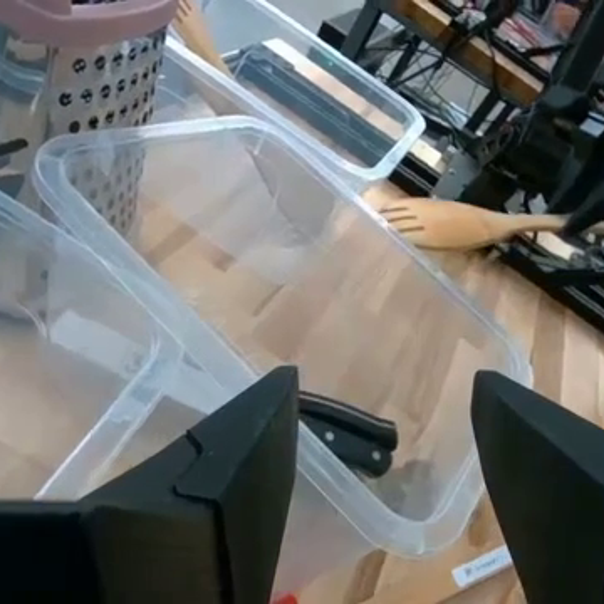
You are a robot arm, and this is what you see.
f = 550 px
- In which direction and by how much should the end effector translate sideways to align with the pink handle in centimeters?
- It's 13.6 centimeters to the left.
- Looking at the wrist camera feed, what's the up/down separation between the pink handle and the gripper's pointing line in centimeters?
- Just 9.2 centimeters up.
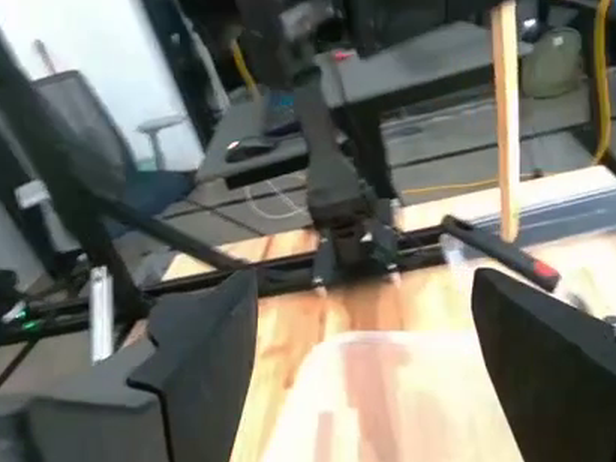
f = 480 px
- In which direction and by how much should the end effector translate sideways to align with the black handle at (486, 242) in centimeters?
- It's 14.3 centimeters to the right.
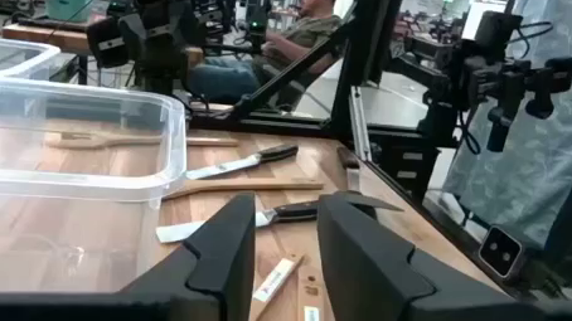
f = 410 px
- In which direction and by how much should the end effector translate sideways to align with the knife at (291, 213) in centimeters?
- It's 3.6 centimeters to the right.
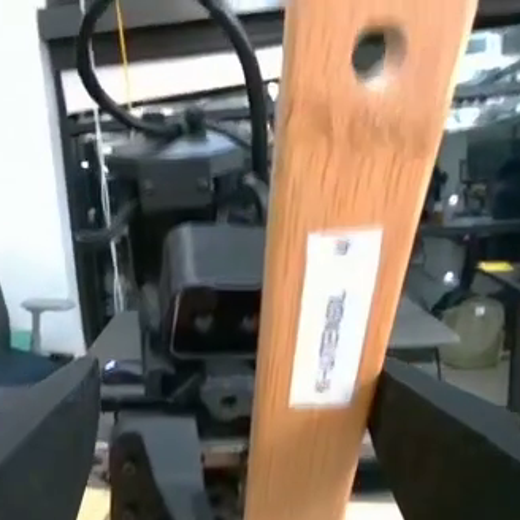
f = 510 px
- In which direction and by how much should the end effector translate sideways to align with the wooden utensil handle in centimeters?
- It's 1.5 centimeters to the right.
